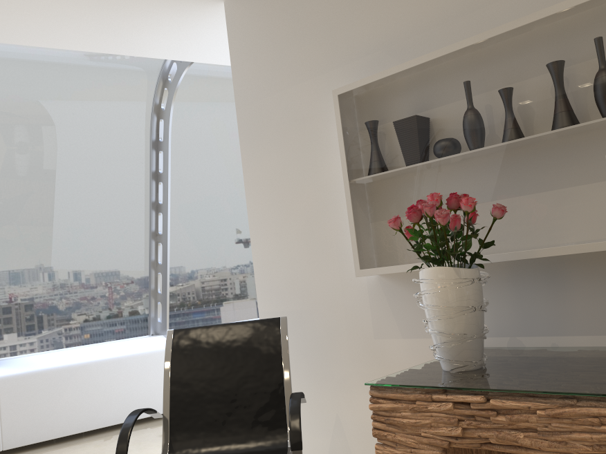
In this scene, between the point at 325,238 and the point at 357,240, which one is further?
the point at 325,238

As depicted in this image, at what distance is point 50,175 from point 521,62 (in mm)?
4272

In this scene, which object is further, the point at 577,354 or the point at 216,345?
the point at 216,345

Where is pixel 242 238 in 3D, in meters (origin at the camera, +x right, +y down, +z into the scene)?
(-0.65, 0.13, 6.56)

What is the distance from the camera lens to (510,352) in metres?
2.46

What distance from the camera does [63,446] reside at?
16.2 feet

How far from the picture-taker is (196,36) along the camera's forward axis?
14.0 feet

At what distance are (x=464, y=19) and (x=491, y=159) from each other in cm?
69

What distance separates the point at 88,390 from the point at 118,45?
114 inches

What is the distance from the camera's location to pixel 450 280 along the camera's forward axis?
2.14 metres

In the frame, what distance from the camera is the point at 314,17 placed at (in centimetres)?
330

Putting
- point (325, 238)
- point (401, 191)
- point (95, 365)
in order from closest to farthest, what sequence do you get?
point (401, 191) → point (325, 238) → point (95, 365)

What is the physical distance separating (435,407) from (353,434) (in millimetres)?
1324

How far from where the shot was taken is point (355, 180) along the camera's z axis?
2.93m

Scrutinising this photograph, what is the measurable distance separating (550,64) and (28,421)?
4647 mm

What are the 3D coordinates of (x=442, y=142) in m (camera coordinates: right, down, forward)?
(0.59, -0.36, 2.62)

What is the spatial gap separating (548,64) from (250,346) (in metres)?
1.84

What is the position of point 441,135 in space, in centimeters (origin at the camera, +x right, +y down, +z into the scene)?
(59, -39, 262)

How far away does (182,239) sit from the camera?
6.16 m

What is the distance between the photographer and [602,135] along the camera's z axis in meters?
2.19

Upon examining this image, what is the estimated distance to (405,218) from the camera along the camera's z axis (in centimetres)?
275

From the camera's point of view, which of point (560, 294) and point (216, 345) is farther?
point (216, 345)

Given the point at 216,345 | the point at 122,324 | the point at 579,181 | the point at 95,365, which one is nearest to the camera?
the point at 579,181
